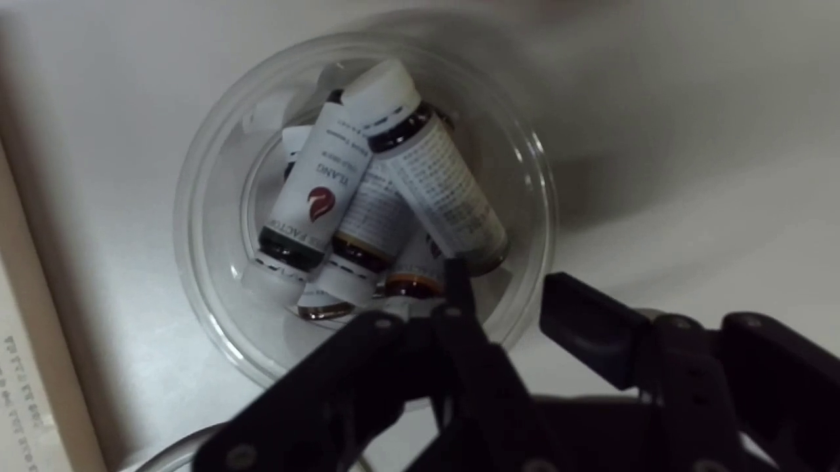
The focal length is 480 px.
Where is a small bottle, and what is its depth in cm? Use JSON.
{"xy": [401, 125], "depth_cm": 15.1}
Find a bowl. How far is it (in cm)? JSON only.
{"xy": [231, 172], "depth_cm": 20.4}
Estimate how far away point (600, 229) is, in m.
0.247
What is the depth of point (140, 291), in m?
0.202
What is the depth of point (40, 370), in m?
0.171
